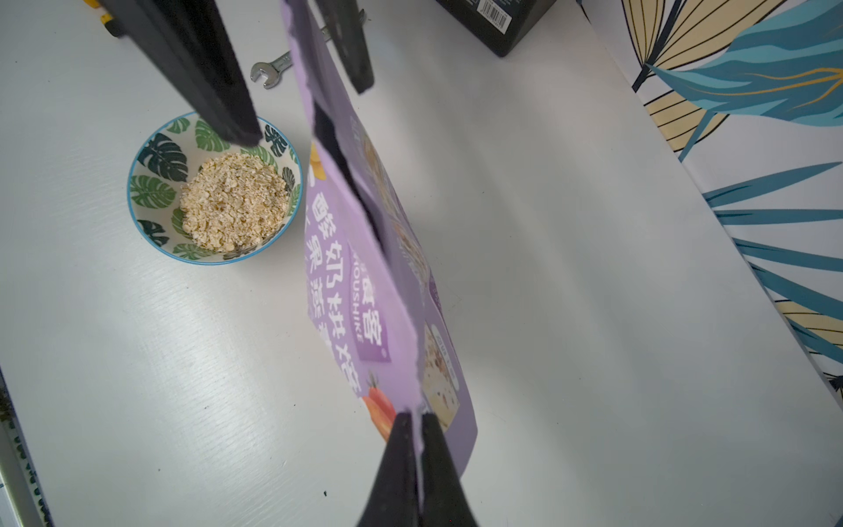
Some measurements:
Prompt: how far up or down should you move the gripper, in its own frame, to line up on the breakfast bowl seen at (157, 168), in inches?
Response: Up 1.7in.

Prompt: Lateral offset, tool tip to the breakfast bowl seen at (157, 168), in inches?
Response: Left 8.1in.

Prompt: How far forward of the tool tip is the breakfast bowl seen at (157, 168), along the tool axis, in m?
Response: 0.173m.

